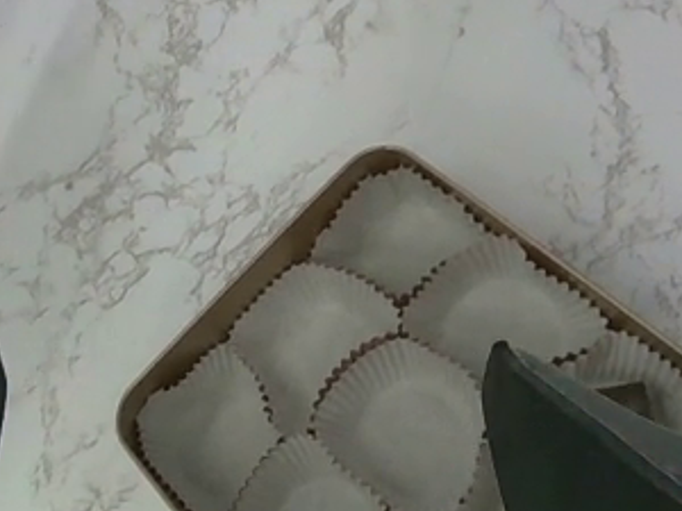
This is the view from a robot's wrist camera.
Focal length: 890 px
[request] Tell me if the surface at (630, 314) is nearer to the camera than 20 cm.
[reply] no
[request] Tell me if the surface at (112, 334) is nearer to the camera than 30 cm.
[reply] no
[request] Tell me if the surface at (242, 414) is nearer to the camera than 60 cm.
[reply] yes
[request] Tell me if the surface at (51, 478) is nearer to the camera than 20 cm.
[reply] no
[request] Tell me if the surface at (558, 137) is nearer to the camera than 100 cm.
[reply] yes
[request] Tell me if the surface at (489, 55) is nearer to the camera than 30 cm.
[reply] no
